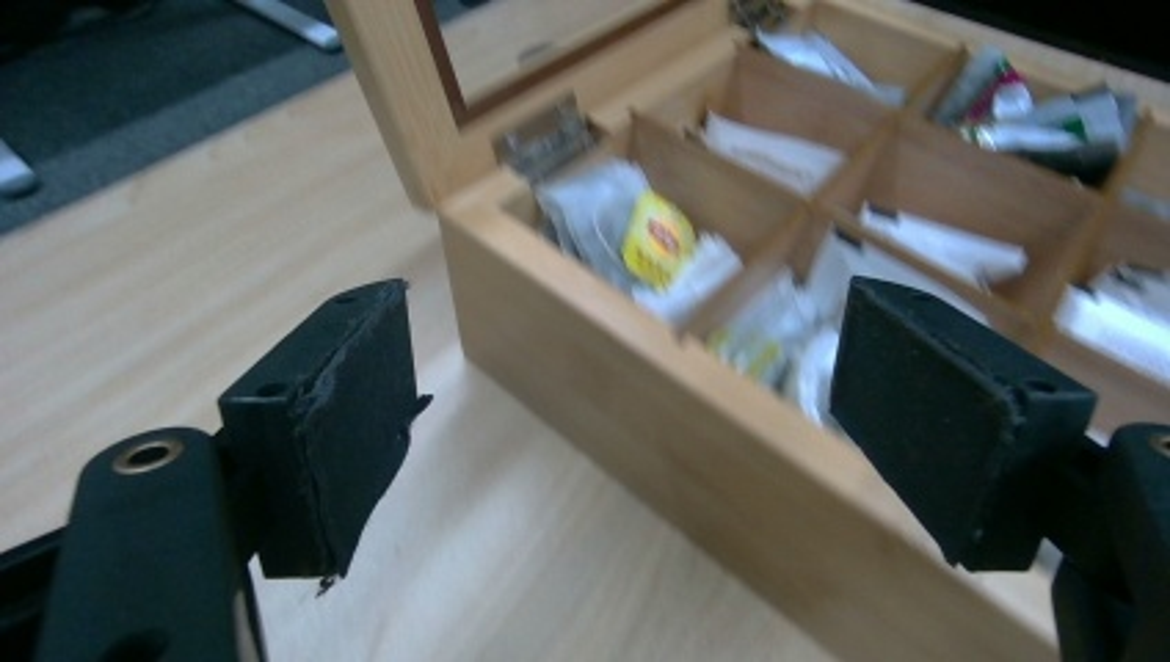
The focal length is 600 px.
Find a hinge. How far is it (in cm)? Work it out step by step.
Location: (550, 139)
Endpoints: (531, 120), (559, 165)
Apparent span = √((559 − 531)² + (165 − 120)²) = 53 px
True span ≈ 1.7 cm
Distance = focal length × true span ÷ apparent span = 600 × 1.7 ÷ 53 = 19.2 cm
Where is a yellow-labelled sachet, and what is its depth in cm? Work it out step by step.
Location: (660, 235)
Endpoints: (629, 221), (682, 261)
Apparent span = √((682 − 629)² + (261 − 221)²) = 66 px
True span ≈ 2.3 cm
Distance = focal length × true span ÷ apparent span = 600 × 2.3 ÷ 66 = 20.9 cm
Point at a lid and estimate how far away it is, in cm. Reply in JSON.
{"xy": [453, 92], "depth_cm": 17.2}
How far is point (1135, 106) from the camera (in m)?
0.228
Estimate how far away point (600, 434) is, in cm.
19.1
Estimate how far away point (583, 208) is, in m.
0.189
